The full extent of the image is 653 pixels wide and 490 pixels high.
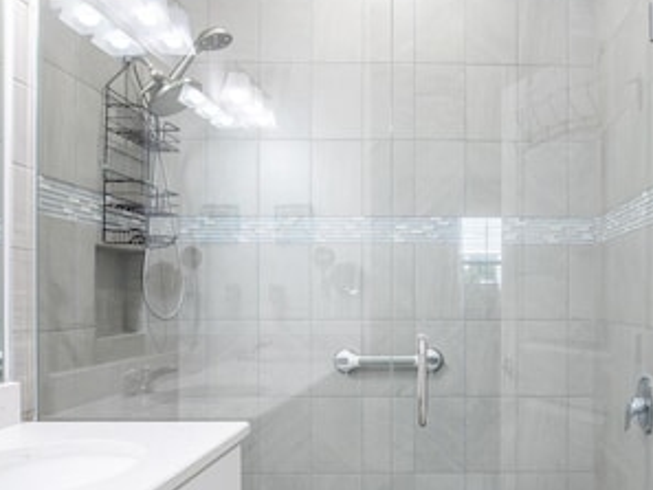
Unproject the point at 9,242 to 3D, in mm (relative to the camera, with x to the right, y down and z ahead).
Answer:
(-746, 7, 1678)

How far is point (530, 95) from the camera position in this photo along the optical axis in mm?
1762

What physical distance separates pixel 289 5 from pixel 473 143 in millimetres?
715

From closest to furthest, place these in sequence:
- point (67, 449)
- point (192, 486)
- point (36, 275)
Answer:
point (192, 486) → point (67, 449) → point (36, 275)

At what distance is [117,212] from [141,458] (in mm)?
924

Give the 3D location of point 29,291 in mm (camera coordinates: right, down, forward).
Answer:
(-727, 131, 1720)

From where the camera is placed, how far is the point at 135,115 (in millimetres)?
1963

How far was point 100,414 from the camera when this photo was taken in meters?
1.77

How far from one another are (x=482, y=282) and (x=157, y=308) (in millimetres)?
1000

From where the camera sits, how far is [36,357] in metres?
1.71

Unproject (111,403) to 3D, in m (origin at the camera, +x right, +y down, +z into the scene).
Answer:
(-0.58, 0.46, 1.81)

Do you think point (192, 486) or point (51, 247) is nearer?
point (192, 486)

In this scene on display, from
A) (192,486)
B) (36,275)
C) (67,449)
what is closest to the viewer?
(192,486)

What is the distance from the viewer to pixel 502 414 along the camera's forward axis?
5.72ft

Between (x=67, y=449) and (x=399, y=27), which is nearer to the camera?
(x=67, y=449)

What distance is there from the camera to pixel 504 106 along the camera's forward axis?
1.78 metres

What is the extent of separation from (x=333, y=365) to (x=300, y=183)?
22.9 inches

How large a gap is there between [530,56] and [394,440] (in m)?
1.30

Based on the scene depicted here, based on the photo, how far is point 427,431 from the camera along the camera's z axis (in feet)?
5.89

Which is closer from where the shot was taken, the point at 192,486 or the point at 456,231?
the point at 192,486

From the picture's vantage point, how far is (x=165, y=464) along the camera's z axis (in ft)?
3.63

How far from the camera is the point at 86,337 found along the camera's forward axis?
181cm

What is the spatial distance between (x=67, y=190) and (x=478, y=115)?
3.90 feet
